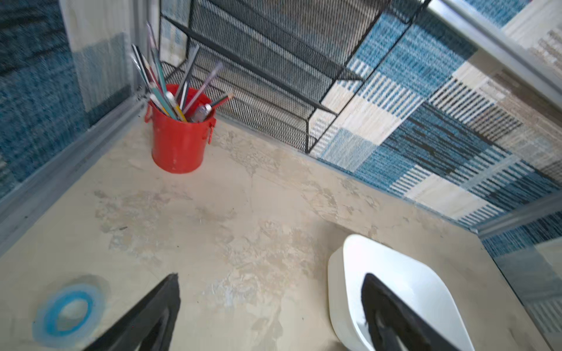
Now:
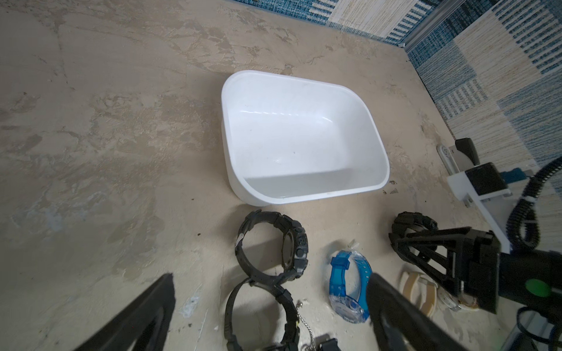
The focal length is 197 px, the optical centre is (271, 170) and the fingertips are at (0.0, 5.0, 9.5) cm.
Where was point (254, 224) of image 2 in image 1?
out of view
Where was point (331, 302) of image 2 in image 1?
out of view
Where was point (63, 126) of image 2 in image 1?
[244, 233]
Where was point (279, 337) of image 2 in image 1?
out of view
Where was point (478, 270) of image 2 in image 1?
out of view
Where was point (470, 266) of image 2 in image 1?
out of view
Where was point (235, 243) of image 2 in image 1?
out of view
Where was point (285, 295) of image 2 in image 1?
out of view
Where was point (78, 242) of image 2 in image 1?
[236, 320]
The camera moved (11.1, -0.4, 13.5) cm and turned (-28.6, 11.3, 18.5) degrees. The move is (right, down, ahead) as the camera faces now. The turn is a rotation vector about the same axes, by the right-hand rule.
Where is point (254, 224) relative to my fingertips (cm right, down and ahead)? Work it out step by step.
In image 1: out of view, so can't triangulate
Depth by eye ≈ 23.9 cm
Right of the camera ≈ -2.1 cm
Down from the camera ≈ 6.2 cm
Offset = (right, down, depth) - fingertips = (-2.1, 6.2, 23.9) - (0.0, 5.0, 9.5) = (-2.1, 1.2, 14.4) cm
Between the fingers? no
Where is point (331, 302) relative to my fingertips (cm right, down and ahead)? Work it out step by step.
In image 1: out of view, so can't triangulate
Depth by eye ≈ 24.1 cm
Right of the camera ≈ 7.4 cm
Down from the camera ≈ 15.2 cm
Offset = (right, down, depth) - fingertips = (7.4, 15.2, 24.1) - (0.0, 5.0, 9.5) = (7.4, 10.2, 14.6) cm
Between the fingers? no
